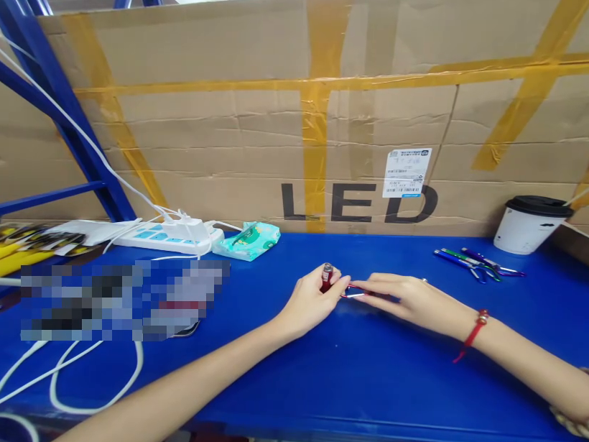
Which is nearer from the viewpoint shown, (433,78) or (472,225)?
(433,78)

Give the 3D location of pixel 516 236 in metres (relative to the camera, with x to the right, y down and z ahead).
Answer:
(0.428, 0.039, 0.426)

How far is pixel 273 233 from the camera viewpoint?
51.5 cm

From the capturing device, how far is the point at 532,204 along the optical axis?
15.49 inches

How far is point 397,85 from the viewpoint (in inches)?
13.56

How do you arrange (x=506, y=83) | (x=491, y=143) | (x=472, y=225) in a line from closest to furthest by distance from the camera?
(x=506, y=83), (x=491, y=143), (x=472, y=225)

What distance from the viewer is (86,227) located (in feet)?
1.772

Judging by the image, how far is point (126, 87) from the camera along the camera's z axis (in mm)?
389

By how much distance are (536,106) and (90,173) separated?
832mm

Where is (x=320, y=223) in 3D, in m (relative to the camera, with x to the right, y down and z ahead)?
(0.063, 0.005, 0.538)

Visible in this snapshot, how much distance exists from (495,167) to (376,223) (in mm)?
260

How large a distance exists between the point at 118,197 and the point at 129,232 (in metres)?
0.110

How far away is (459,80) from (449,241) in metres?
0.387

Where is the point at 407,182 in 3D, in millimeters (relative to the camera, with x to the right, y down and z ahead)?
(230, -104, 447)

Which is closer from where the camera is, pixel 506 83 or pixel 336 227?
pixel 506 83

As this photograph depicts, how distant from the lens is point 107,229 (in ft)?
1.688

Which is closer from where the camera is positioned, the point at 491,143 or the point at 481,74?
the point at 481,74

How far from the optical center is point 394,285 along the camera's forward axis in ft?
0.865

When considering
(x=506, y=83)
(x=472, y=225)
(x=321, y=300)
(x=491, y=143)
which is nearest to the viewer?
(x=321, y=300)

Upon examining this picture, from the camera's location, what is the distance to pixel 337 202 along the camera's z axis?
0.497m

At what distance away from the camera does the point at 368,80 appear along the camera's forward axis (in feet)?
1.146

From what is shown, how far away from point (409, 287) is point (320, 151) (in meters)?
0.334

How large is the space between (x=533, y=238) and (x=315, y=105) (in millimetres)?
514
